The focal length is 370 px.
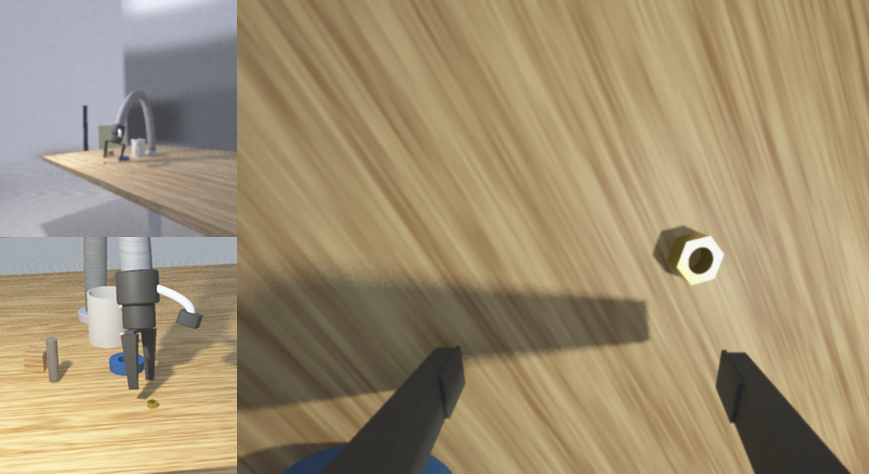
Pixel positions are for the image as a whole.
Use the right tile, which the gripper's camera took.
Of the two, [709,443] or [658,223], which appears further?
[709,443]

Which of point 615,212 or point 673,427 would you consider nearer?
point 615,212

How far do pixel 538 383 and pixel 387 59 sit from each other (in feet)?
0.37

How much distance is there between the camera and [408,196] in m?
0.12

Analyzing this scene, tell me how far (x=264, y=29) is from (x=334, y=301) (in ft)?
0.24

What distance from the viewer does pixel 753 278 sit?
0.14 metres

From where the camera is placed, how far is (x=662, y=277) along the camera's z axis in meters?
0.14

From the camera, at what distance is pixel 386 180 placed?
113 millimetres

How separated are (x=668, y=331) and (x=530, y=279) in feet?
0.19

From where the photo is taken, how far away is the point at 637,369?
0.14 meters

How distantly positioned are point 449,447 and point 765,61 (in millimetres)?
176

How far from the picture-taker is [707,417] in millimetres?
154

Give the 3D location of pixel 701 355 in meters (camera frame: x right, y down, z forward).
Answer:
(0.061, 0.048, 0.146)

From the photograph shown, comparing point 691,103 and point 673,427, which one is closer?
point 691,103

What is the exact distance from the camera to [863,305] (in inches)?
6.17

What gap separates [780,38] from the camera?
12.4 cm

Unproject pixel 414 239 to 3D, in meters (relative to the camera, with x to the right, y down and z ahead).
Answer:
(-0.042, 0.001, 0.118)

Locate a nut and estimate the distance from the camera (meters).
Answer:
[704, 262], 0.133 meters
